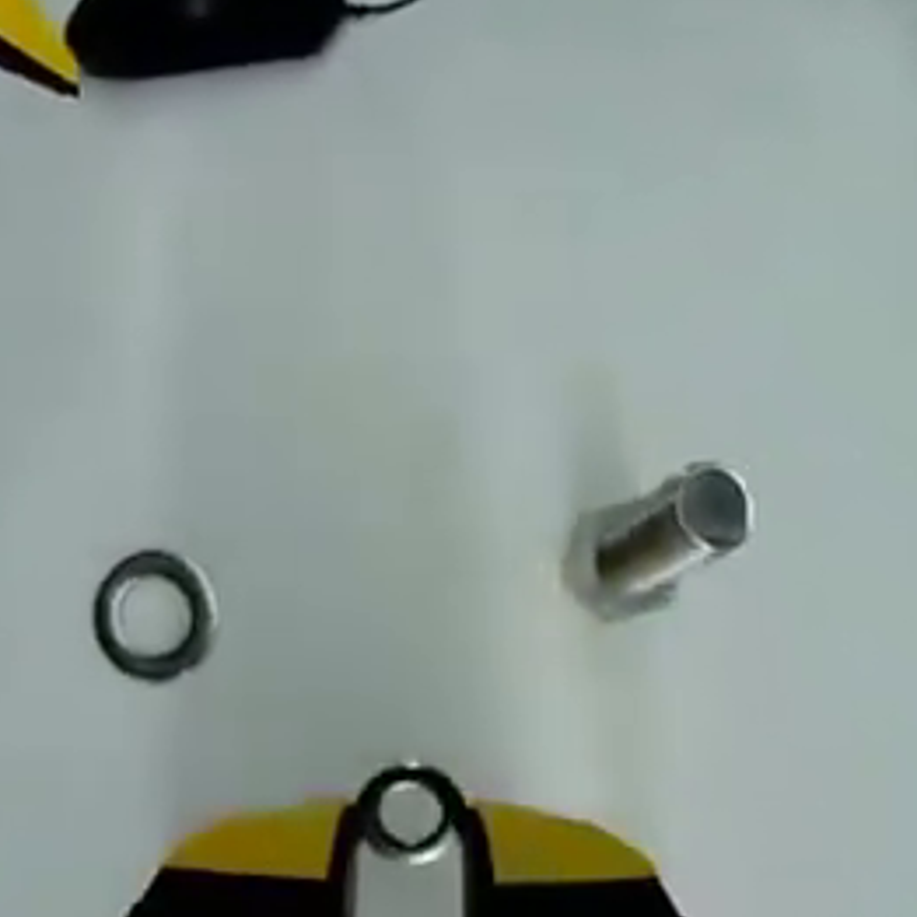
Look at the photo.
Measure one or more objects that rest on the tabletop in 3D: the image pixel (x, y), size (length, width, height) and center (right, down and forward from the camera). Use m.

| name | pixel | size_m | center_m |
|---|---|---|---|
| silver metal bolt | [628, 558] | [0.027, 0.021, 0.067] | [0.043, 0.019, 0.167] |

